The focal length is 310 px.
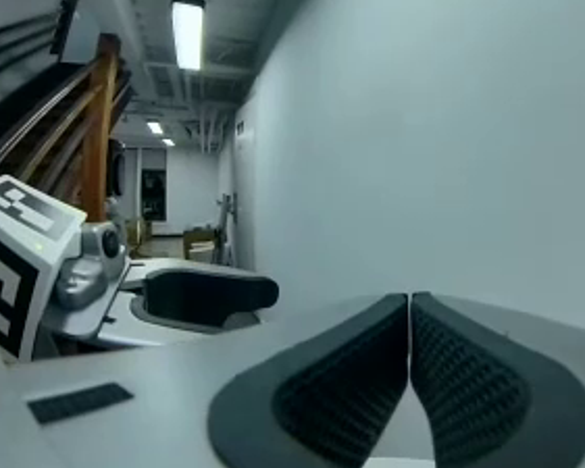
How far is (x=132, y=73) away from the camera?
2.934 meters

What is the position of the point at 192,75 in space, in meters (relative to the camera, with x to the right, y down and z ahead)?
(-1.080, -1.495, 2.987)

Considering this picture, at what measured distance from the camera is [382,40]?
2.154ft

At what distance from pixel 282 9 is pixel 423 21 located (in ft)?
5.277

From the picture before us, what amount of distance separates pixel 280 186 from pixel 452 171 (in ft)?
4.181

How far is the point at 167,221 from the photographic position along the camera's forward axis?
4.998 m

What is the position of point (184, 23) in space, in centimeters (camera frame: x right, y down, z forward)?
(-75.6, -122.0, 172.5)

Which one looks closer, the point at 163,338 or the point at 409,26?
the point at 163,338

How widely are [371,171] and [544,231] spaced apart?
19.00 inches

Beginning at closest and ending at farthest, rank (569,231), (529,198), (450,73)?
(569,231) → (529,198) → (450,73)

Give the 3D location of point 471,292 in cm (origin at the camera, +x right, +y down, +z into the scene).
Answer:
(28.8, 11.2, 47.9)

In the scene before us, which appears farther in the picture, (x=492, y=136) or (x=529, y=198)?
(x=492, y=136)

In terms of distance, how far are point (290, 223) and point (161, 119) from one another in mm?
3232

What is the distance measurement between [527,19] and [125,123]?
470.9 cm

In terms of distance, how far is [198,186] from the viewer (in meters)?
5.032

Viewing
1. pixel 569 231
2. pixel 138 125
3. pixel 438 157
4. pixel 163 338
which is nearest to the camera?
pixel 163 338

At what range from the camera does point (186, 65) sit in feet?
8.013

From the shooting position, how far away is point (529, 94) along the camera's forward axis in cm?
30.7

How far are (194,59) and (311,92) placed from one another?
63.94 inches

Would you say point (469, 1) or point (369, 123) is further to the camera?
point (369, 123)

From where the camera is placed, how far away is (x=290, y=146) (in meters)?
1.488

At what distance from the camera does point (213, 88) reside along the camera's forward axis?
3422 millimetres

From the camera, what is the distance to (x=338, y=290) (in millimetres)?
1045
